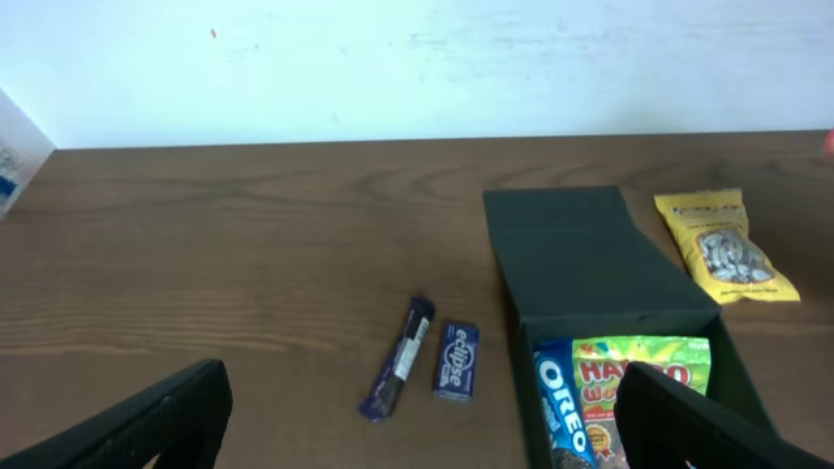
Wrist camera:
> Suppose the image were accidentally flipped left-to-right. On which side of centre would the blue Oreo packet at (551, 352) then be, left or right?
Left
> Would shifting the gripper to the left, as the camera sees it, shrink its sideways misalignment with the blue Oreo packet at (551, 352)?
No
